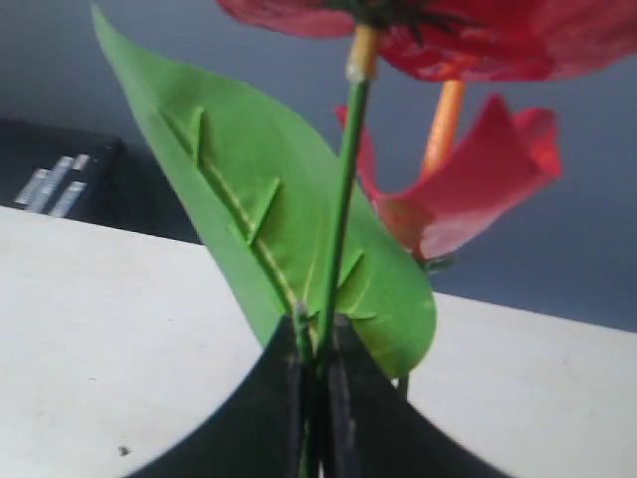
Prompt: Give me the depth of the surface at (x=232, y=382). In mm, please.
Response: That's 376 mm.

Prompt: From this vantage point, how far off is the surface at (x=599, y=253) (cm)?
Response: That's 63.9 cm.

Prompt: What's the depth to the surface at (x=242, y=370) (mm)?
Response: Its depth is about 381 mm.

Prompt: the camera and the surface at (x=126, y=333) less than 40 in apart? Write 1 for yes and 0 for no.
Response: 1

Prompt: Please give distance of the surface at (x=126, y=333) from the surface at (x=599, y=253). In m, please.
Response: About 0.573 m.

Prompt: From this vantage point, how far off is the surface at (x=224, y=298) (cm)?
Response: 42.3 cm or so.

